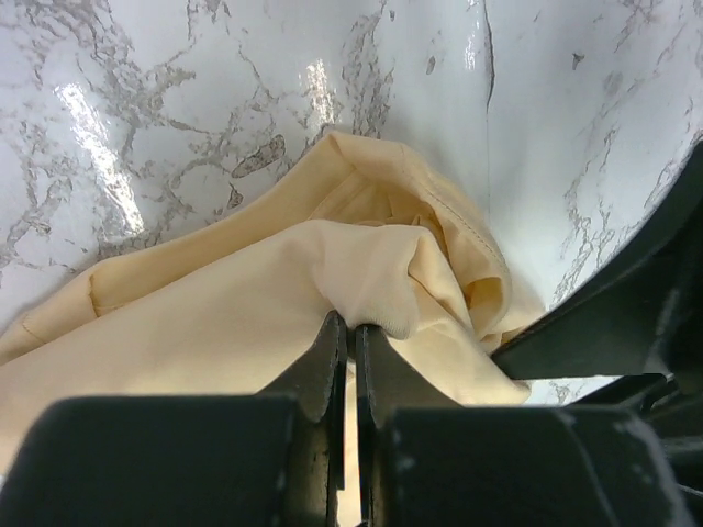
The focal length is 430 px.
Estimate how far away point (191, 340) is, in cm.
16.7
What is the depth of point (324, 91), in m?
0.18
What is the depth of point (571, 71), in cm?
21.9
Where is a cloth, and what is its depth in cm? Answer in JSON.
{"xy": [365, 235], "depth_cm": 14.7}
